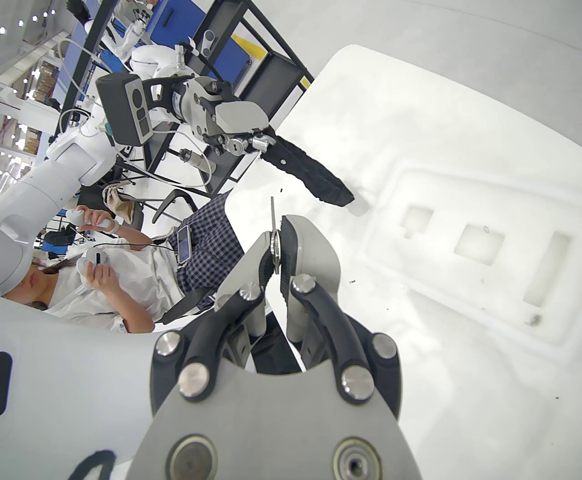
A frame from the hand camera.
Query: Is the spot at 157,192 nearer to the camera than the spot at 41,271, or the other way round?
Result: The spot at 41,271.
Query: Camera distance of the spot at 379,150 (centimeters)?
Result: 43.1 centimetres.
Query: What's the depth of the spot at 211,107 in this frame (centimeters)?
Result: 24.0 centimetres.
Query: Find the distance between the spot at 413,182 and the camera. Answer in centimeters.
Result: 35.3 centimetres.
Query: Judging from the image, how far is the spot at 350,17 from the spot at 41,271 (centimeters)?
Result: 211.5 centimetres.
Query: Could you estimate how far the spot at 350,17 is from the camera (centimeters)?
Result: 132.5 centimetres.
